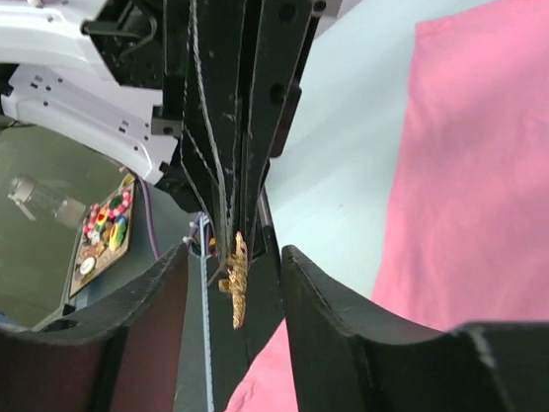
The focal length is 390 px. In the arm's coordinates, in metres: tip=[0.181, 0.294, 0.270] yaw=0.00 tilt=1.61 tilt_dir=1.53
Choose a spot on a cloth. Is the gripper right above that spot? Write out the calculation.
Cloth: pixel (466, 252)
Going straight down, the gripper lands at: (449, 396)
Gap right in the image ~ 0.054 m
Gap up in the image ~ 0.105 m
Image right, in the arm's axes = (cos(yaw), sin(yaw)) = (cos(0.00), sin(0.00)) = (1.000, 0.000)
Image up, in the arm's axes = (-sin(yaw), cos(yaw)) = (0.000, 1.000)
Move = gap right * image right + gap up * image up = 0.054 * (1.000, 0.000) + 0.105 * (0.000, 1.000) = (0.054, 0.105) m
New position = tip + move = (0.181, 0.294) + (0.054, 0.105) = (0.235, 0.399) m
Distance to move = sqrt(0.054**2 + 0.105**2) = 0.118 m
Lined up (within 0.02 m)? 0.118 >= 0.02, so no
